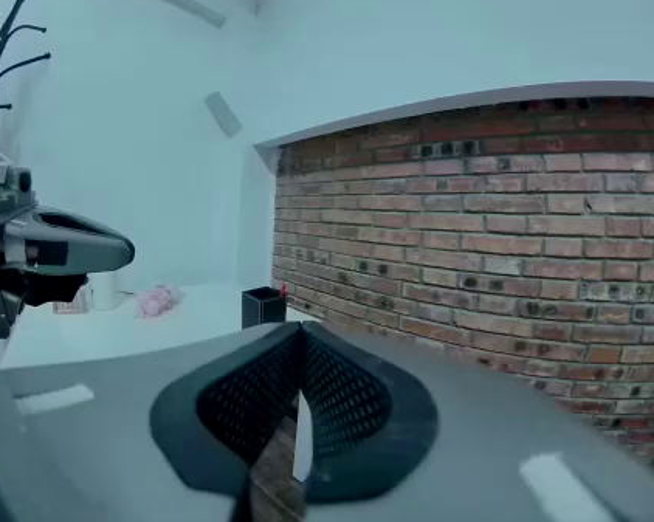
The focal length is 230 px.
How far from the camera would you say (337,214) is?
2.939ft

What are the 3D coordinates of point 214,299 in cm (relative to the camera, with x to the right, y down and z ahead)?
(-39.2, 14.8, 78.5)

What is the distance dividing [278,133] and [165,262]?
2.364 ft

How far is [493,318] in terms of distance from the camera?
62.0cm

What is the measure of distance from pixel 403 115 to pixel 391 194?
0.262 m

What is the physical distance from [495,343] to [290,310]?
63.5cm

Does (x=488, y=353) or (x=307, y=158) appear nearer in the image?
(x=488, y=353)

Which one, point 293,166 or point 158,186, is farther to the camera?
point 293,166

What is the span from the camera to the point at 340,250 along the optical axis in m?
0.906

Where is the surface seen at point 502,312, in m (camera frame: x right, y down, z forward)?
(0.499, 0.164, 0.604)

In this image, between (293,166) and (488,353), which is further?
(293,166)

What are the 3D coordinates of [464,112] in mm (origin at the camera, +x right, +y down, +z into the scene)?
(434, -432, 574)

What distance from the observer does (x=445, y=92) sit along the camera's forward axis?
477 millimetres

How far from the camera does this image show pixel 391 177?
0.752m

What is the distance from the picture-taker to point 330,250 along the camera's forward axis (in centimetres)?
92.9

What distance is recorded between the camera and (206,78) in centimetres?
79.5

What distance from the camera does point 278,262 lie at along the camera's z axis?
1.112 meters

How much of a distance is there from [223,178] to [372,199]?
2.259 feet

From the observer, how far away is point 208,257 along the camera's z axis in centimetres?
100.9

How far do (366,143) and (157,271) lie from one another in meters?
0.986

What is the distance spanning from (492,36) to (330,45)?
542mm
